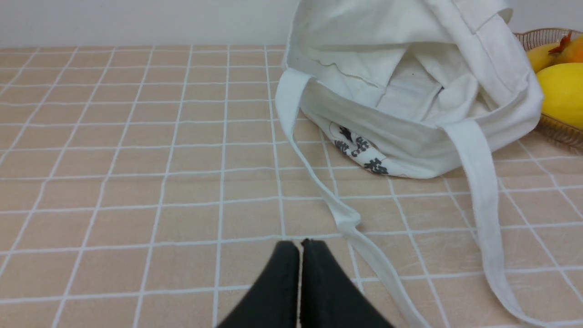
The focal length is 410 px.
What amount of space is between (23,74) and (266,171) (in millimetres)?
321

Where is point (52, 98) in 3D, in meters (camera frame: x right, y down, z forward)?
(-0.249, -0.074, 0.428)

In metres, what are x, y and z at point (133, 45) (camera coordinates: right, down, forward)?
(-0.205, -0.159, 0.531)

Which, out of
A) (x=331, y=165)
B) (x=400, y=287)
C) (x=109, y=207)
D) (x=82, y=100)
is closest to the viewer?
(x=400, y=287)

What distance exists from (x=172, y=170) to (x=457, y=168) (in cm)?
24.7

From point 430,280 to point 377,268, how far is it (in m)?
0.035

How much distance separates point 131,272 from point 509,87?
32.7cm

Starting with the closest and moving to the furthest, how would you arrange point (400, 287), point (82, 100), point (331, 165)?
point (400, 287) → point (331, 165) → point (82, 100)

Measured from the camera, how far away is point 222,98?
441 mm

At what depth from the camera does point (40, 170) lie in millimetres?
343

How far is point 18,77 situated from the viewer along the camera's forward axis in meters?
0.459

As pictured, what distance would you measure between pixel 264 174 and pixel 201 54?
0.239 m

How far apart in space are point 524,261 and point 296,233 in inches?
6.35

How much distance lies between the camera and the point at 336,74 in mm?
436

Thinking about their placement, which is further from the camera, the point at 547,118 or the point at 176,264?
the point at 547,118

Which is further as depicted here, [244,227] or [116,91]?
[116,91]

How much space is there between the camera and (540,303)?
265mm

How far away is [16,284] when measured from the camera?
261mm

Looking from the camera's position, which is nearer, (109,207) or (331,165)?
(109,207)

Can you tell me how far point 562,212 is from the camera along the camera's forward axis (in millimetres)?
329

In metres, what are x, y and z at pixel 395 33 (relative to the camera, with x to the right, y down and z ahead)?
(0.107, -0.143, 0.433)

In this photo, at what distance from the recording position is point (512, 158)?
0.378m

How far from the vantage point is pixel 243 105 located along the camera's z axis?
43.0 centimetres
